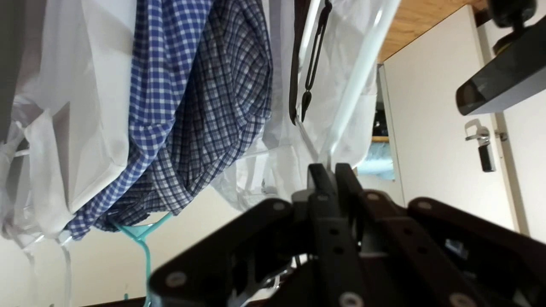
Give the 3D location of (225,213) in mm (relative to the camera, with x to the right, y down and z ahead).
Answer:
(-361, 431, 2273)

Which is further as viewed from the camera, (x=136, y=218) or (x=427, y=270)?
(x=136, y=218)

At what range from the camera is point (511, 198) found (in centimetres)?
221.0

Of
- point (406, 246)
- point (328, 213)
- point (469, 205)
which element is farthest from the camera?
point (469, 205)

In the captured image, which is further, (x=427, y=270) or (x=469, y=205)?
(x=469, y=205)

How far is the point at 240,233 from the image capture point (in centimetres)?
10.4

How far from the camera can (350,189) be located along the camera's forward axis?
0.143 m

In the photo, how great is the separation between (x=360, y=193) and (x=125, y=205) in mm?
428

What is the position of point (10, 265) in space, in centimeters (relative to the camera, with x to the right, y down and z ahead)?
(-148.2, 62.6, 175.9)

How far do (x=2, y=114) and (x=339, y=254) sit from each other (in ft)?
1.793

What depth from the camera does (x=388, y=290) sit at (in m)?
0.082

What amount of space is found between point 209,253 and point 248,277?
21 millimetres

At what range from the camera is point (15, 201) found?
43.1 centimetres

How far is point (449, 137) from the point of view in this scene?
2641 millimetres

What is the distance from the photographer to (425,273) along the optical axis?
3.04 inches

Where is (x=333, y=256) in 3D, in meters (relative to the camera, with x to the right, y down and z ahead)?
(0.016, 0.028, 0.087)

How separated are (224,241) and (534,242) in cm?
9.8

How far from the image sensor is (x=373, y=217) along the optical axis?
11.6 centimetres

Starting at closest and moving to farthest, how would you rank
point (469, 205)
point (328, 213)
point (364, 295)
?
point (364, 295) < point (328, 213) < point (469, 205)

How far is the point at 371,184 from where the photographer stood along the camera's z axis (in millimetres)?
3740

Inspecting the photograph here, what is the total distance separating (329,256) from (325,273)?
1.0 cm

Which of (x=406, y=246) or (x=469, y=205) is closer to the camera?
(x=406, y=246)

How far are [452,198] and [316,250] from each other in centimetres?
294.5
